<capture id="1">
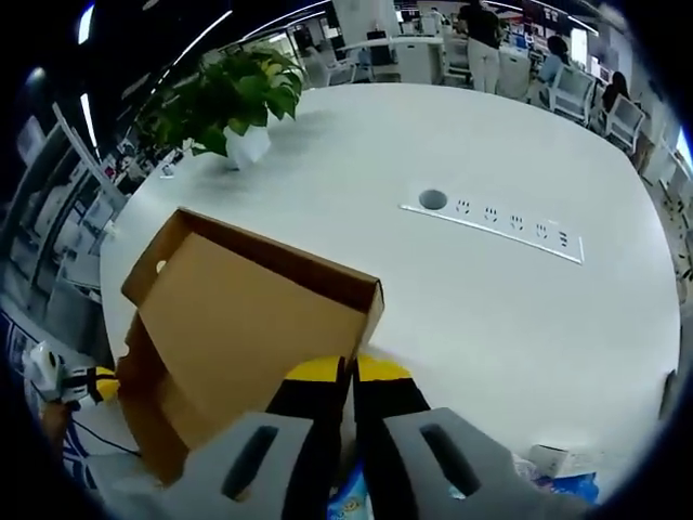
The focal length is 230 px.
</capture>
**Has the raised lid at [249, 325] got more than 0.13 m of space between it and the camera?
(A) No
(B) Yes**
(B) Yes

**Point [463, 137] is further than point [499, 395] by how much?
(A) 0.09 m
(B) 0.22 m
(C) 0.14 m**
(B) 0.22 m

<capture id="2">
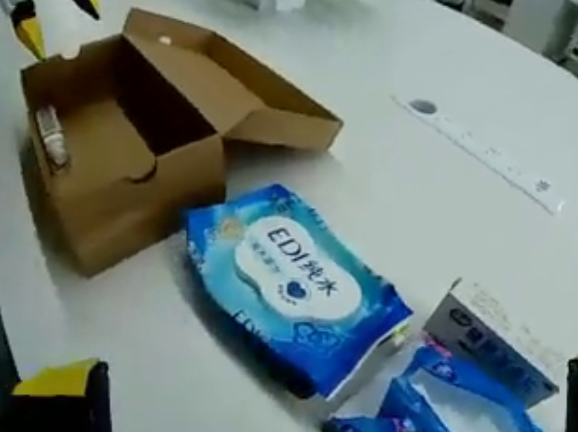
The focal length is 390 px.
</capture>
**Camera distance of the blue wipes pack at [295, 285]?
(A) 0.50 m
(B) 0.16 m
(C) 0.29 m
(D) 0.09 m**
(C) 0.29 m

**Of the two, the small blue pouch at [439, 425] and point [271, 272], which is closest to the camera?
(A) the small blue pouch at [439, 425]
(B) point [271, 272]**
(A) the small blue pouch at [439, 425]

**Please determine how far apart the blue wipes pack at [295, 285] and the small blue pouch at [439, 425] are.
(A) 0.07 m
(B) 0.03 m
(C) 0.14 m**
(C) 0.14 m

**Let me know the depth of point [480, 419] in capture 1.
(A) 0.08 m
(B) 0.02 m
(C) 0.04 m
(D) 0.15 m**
(D) 0.15 m

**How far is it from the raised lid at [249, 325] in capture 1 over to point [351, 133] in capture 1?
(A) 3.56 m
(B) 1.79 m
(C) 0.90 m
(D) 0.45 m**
(D) 0.45 m

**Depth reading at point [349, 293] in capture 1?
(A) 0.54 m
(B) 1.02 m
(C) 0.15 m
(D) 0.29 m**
(C) 0.15 m

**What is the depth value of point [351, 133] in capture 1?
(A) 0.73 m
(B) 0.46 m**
(B) 0.46 m

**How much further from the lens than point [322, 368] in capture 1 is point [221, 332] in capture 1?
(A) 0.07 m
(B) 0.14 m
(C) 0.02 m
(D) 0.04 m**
(A) 0.07 m

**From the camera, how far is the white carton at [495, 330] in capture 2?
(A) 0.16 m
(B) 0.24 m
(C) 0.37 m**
(B) 0.24 m

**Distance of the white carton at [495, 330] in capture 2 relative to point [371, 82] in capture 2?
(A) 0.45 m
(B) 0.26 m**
(A) 0.45 m

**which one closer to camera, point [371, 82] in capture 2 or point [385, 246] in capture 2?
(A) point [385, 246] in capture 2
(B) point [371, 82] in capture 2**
(A) point [385, 246] in capture 2

